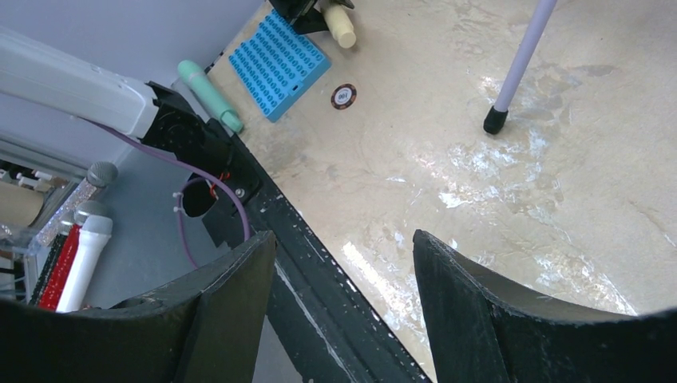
In the actual world, the spot at pixel column 52, row 283 is how far from the spot at pixel column 401, row 225? Tell me briefly.
Roughly 25.8 inches.
What is the Euclidean distance between the spot at pixel column 81, row 167 and the spot at pixel column 384, row 211? Tell me briefly.
Around 26.0 inches, point to point.
How much further away from here is the spot at pixel column 81, row 167 than the spot at pixel column 401, row 225? Tell me briefly.
It's 12.4 inches farther away.
Estimate how far from the lens the spot at pixel column 52, row 283 is. Tell me briefly.
It's roughly 24.6 inches from the lens.
From this vantage point, how far off is the spot at pixel column 116, row 49? Tell me briefly.
Maybe 24.6 inches.
How long would a straight line from the spot at pixel column 116, row 49 to the spot at pixel column 357, row 243 be? Tell me briefly.
That's roughly 22.9 inches.
